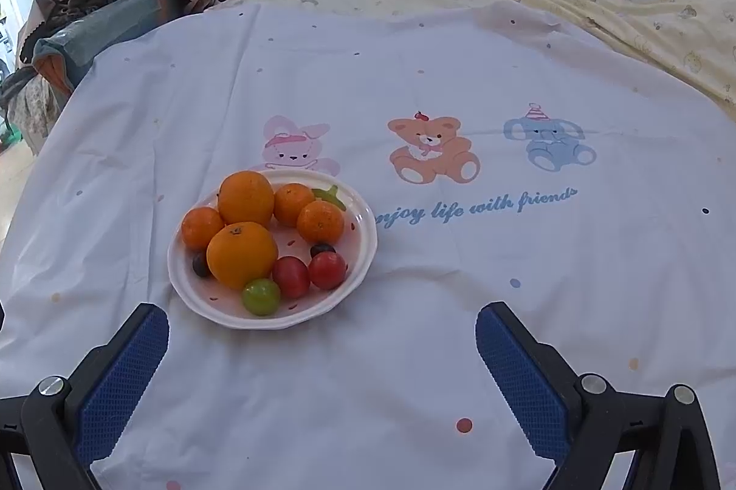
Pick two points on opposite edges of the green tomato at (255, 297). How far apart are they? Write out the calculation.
True size ≈ 3.3 cm
Opposite edges: (240, 297), (281, 297)
Apparent size = 281 - 240 = 41 px
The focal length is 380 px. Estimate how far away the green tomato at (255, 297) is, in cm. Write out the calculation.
Distance = focal length · true size / apparent size = 380 · 3.3 / 41 = 30.6 cm
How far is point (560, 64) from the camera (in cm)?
56.6
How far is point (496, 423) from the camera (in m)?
0.198
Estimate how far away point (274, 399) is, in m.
0.245
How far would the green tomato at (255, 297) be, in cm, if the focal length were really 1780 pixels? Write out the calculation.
Distance = focal length · true size / apparent size = 1780 · 3.3 / 41 = 143.3 cm
